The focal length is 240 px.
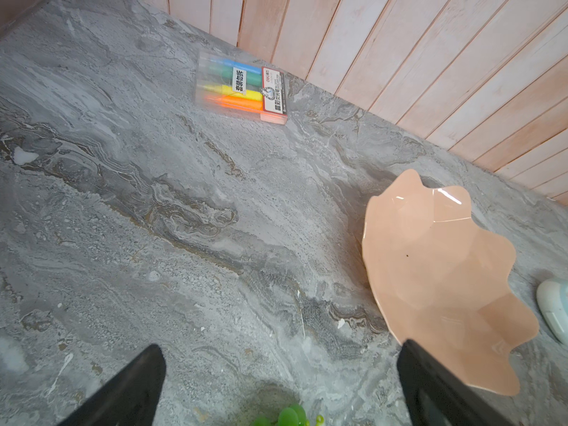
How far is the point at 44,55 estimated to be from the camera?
29.9 centimetres

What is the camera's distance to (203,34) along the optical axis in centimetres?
40.8

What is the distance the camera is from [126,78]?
32.5 centimetres

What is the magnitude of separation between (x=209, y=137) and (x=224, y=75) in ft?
0.322

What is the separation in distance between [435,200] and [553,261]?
35.1 cm

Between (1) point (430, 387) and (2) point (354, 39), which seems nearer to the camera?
(1) point (430, 387)

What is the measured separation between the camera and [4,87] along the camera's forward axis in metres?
0.268

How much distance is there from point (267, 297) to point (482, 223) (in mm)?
436

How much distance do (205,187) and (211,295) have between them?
12.2 centimetres

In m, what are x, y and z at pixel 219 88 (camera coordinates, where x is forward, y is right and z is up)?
(0.348, -0.094, 0.167)

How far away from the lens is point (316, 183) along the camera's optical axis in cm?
35.8

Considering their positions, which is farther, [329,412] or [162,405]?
[329,412]

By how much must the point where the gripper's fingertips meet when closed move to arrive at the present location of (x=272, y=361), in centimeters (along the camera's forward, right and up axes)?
(15.4, -1.0, -9.2)

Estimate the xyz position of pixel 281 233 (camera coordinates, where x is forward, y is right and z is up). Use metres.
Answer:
(0.307, -0.003, -0.026)

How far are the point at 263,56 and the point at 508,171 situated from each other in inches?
23.71

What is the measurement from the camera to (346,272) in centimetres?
31.4

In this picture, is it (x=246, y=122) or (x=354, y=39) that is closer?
(x=246, y=122)

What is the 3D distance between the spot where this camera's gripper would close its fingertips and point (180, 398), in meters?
0.182

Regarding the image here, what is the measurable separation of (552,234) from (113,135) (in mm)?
819

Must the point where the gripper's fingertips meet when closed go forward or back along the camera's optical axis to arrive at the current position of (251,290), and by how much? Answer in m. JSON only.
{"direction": "forward", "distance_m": 0.175}

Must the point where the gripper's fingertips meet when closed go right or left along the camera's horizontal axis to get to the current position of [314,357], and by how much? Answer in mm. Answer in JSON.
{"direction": "right", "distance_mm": 36}

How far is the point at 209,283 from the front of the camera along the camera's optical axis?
256 mm

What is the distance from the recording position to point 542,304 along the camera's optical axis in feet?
1.316

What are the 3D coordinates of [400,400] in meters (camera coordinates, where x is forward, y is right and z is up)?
(0.273, 0.136, -0.203)

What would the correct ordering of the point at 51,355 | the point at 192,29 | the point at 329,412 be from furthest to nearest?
1. the point at 192,29
2. the point at 329,412
3. the point at 51,355

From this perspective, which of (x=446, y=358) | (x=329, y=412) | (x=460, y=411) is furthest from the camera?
(x=446, y=358)

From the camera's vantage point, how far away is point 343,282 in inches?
12.12
